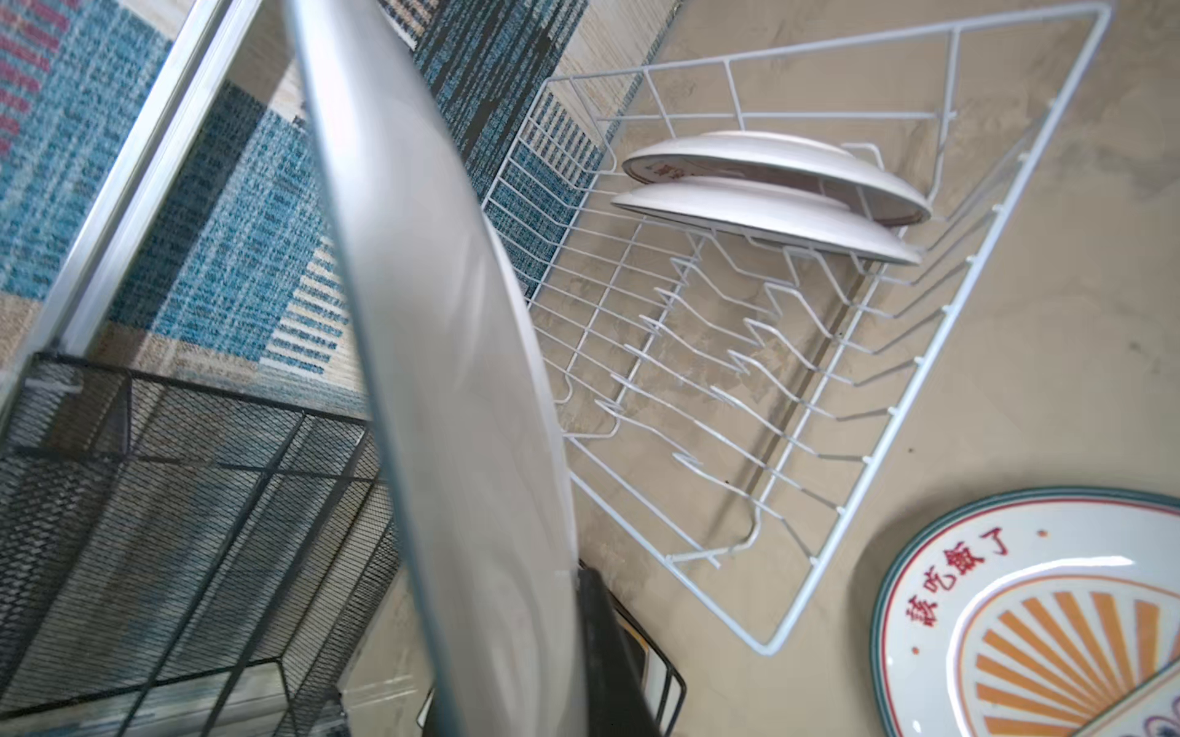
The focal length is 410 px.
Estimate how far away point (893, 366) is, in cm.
29.2
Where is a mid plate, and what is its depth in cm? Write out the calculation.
Pixel: (796, 162)
Endpoints: (647, 147), (923, 196)
Apparent span = √((923 − 647)² + (196 − 147)²) = 280 px
Physical span ≈ 15.0 cm
Distance from the camera = focal length × physical span / apparent span = 410 × 15.0 / 280 = 22.0 cm
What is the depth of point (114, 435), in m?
0.344
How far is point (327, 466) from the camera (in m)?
0.489
